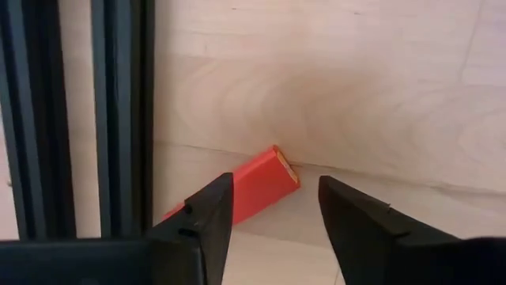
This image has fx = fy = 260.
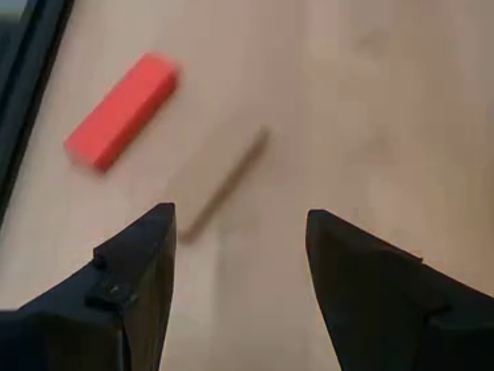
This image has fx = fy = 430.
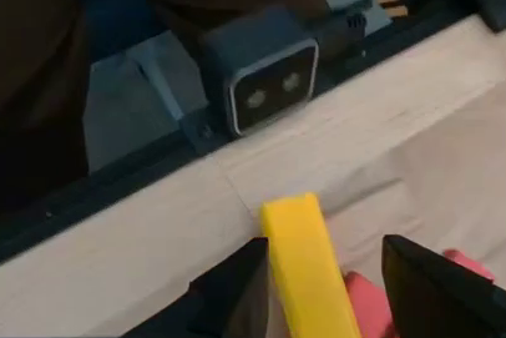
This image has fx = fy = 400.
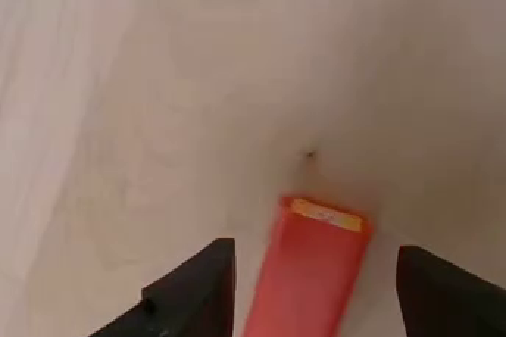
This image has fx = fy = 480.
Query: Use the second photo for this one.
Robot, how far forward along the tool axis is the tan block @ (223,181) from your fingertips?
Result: Looks like 11.6 cm.
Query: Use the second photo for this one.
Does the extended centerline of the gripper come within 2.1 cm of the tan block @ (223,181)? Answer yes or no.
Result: No.
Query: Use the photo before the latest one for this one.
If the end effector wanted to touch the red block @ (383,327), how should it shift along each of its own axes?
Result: It needs 2.7 cm right, 5.2 cm down and 3.2 cm forward.
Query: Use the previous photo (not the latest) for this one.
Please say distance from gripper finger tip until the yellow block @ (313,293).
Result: 4.3 cm from the fingertips.
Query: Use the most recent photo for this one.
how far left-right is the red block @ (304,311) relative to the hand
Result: Roughly 0.6 cm left for the red block @ (304,311).
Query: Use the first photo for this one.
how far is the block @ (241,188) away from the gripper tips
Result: Around 2.6 cm to the block @ (241,188).
